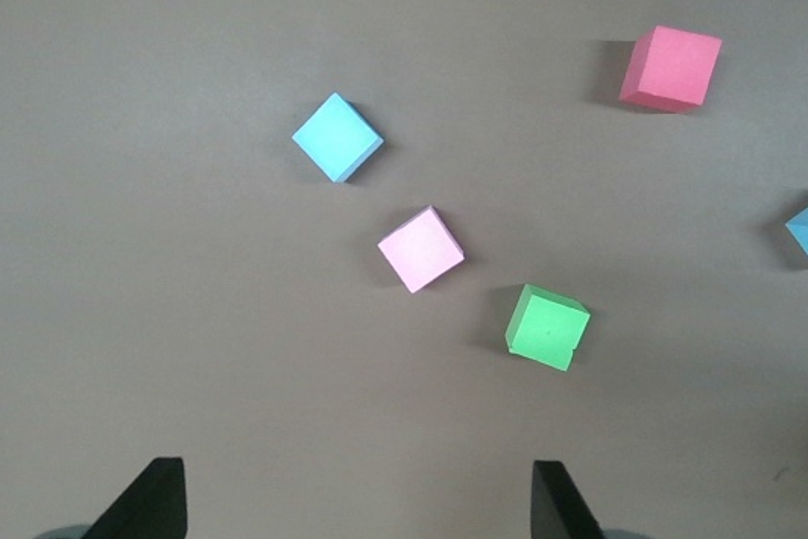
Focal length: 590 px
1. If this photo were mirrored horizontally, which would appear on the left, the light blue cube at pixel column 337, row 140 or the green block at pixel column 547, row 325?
the green block
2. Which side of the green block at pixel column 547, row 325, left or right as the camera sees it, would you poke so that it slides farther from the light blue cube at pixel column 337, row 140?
left
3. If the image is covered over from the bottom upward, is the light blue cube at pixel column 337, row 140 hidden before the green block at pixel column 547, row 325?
no
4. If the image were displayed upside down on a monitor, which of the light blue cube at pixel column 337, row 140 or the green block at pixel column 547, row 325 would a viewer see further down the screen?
the light blue cube
